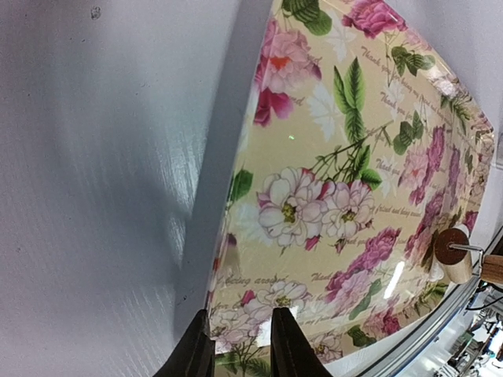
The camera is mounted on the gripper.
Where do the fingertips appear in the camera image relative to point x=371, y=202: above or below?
Below.
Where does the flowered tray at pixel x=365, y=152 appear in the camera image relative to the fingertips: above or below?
Above.
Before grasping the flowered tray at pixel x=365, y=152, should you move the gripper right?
Yes.
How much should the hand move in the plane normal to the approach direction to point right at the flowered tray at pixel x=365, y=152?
0.061 metres right, 0.047 metres up.
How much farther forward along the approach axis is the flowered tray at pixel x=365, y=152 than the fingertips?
Approx. 0.059 metres.
